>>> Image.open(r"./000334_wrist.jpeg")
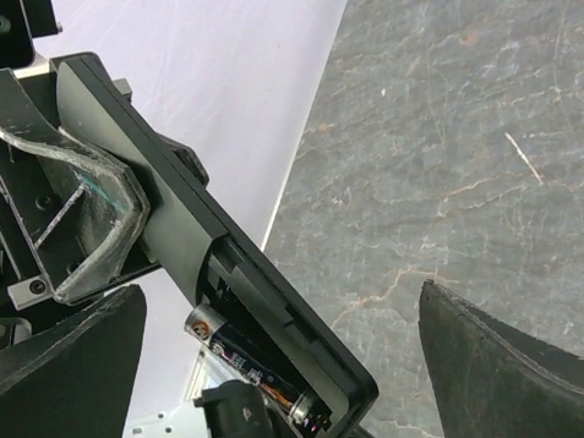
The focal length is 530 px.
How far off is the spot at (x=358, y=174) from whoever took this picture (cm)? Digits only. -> 67.5
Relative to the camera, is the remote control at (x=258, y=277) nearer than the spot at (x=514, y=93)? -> Yes
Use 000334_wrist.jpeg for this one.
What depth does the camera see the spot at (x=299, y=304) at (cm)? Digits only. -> 13.1
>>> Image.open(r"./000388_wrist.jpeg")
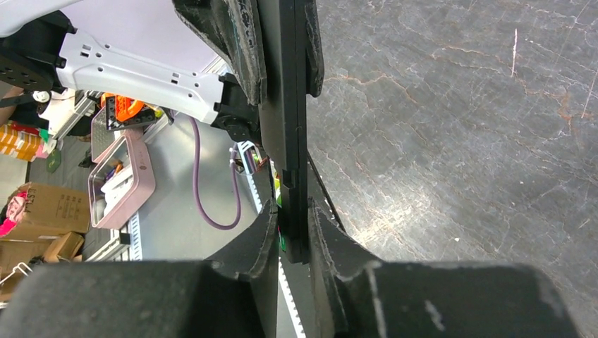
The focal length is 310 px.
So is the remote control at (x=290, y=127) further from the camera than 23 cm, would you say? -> No
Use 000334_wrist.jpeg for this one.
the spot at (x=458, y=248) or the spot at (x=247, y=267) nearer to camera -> spot at (x=247, y=267)
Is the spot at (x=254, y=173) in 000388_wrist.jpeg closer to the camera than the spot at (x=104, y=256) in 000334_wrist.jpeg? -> No
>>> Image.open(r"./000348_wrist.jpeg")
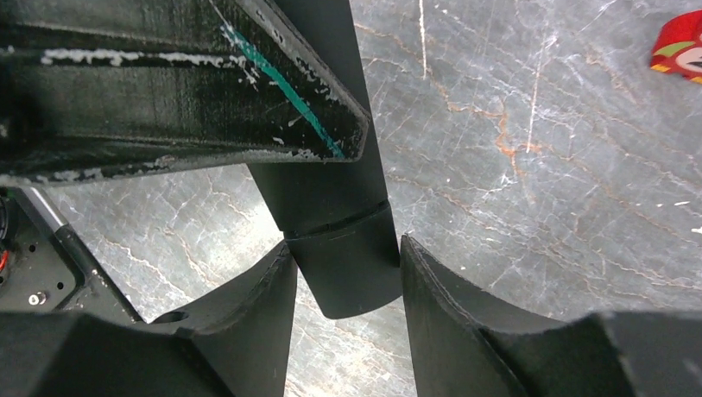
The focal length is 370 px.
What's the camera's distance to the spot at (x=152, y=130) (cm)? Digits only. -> 8.1
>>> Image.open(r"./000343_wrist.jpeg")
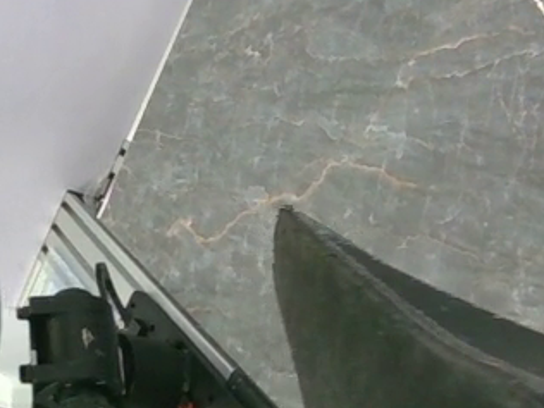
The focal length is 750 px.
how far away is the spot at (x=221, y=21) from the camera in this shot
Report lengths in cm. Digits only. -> 72.2
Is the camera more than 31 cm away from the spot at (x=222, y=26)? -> Yes
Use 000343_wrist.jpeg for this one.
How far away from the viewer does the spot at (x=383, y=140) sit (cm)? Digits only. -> 54.9
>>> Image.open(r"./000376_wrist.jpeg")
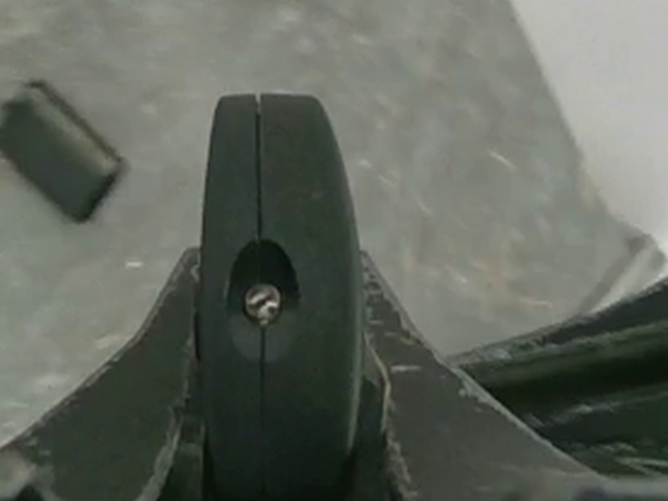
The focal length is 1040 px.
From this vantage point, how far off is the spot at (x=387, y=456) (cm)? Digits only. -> 8.3
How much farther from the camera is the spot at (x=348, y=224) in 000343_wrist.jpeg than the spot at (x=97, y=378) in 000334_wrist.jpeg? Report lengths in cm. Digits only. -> 44.4
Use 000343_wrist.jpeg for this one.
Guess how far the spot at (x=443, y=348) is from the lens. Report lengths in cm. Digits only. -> 8.9
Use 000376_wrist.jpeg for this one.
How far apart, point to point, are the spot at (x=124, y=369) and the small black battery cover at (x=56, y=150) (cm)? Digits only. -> 35.9
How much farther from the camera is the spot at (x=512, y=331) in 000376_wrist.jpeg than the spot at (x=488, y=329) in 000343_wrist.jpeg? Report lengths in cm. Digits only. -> 57.7
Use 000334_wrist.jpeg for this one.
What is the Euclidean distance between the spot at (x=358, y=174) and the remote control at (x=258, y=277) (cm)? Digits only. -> 55.1
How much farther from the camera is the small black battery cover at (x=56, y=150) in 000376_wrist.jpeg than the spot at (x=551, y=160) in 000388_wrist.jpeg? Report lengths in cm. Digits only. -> 10.5
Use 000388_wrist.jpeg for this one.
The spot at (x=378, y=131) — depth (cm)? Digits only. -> 46.4
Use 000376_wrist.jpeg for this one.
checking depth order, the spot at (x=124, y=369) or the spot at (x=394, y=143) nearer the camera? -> spot at (x=124, y=369)
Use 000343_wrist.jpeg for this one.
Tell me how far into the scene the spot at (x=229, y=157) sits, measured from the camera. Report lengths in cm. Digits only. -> 66.0
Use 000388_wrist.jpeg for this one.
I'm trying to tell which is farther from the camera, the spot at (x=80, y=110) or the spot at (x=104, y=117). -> spot at (x=80, y=110)
